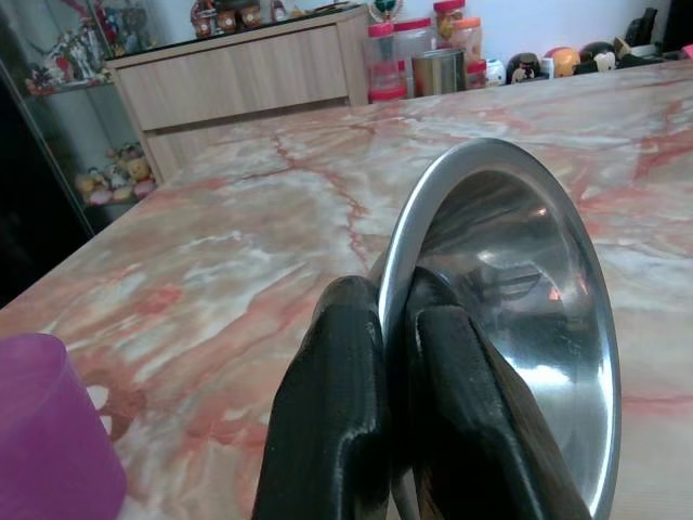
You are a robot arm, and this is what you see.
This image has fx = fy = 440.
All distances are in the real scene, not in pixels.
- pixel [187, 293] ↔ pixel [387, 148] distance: 35.7 centimetres
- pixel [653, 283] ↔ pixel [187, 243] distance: 40.3 centimetres
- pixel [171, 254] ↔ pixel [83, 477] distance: 28.0 centimetres
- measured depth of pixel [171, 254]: 43.5 centimetres
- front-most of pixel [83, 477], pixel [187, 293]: pixel [83, 477]
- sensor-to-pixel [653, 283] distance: 27.4 centimetres
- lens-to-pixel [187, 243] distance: 45.1 centimetres
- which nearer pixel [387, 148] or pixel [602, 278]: pixel [602, 278]
